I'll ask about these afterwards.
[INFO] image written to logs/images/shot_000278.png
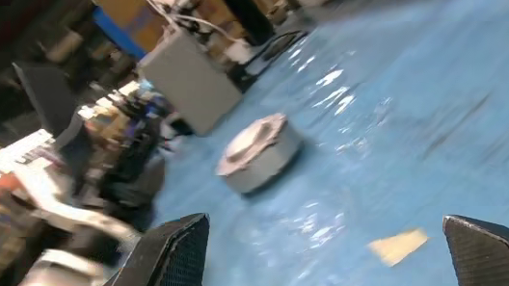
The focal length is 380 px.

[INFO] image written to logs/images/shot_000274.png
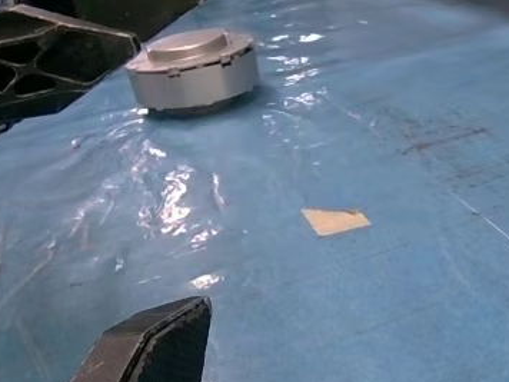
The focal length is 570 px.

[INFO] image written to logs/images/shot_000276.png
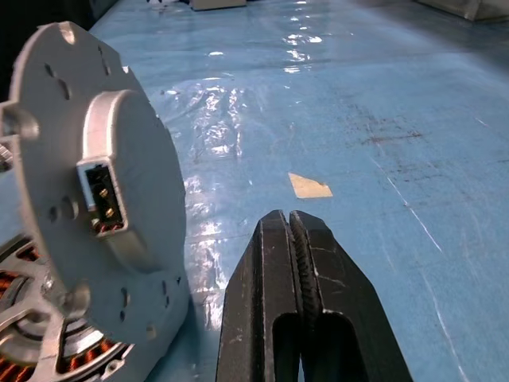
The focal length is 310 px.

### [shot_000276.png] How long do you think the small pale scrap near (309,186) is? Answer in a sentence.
At its longest, the small pale scrap near (309,186) measures roughly 1.1 inches.

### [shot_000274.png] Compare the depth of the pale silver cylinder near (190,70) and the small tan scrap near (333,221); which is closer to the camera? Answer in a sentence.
Out of the pale silver cylinder near (190,70) and the small tan scrap near (333,221), closest to the camera is the small tan scrap.

